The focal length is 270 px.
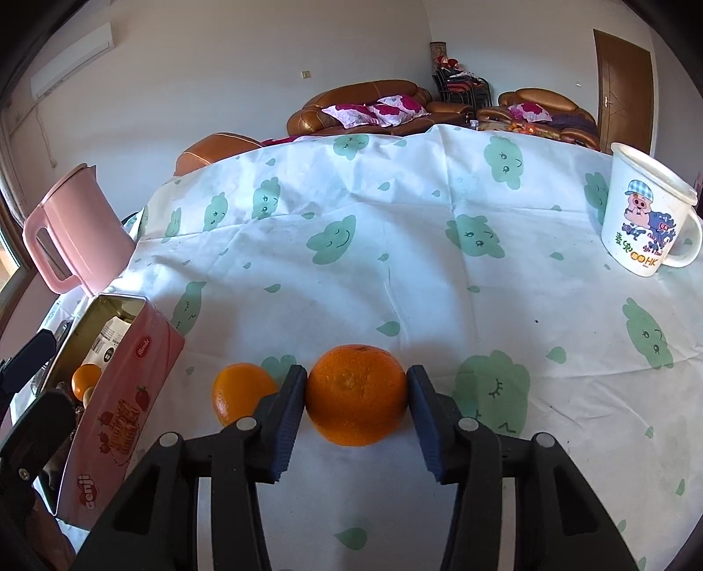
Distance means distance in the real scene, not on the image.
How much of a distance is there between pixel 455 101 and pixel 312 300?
13.480 ft

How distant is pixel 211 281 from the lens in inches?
9.09

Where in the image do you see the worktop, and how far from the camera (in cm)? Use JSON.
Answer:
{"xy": [395, 263], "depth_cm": 19.3}

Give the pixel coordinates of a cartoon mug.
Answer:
[646, 214]

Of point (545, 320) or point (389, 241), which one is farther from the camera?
point (389, 241)

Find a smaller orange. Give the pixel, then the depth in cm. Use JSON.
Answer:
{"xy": [241, 392], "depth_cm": 11.5}

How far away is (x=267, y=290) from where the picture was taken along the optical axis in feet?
0.673

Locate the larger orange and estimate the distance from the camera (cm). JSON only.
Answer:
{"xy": [356, 388], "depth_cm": 10.1}

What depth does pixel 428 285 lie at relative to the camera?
169mm

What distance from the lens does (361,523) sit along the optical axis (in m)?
0.088

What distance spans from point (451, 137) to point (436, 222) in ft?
0.381

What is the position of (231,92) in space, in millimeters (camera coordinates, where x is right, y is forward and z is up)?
(-1109, 1684, 1889)

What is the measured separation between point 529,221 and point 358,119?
2297mm

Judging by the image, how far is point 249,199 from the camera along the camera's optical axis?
1.041 feet

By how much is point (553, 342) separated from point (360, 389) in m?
0.117

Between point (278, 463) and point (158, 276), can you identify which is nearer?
point (278, 463)

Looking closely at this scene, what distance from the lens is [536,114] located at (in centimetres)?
194.5

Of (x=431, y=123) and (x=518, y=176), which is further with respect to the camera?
(x=431, y=123)

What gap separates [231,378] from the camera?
120 millimetres

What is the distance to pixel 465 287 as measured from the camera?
0.162 m

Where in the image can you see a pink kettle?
[75,228]

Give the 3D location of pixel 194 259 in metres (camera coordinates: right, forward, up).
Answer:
(-0.190, 0.277, 0.051)

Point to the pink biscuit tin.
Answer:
(128,396)
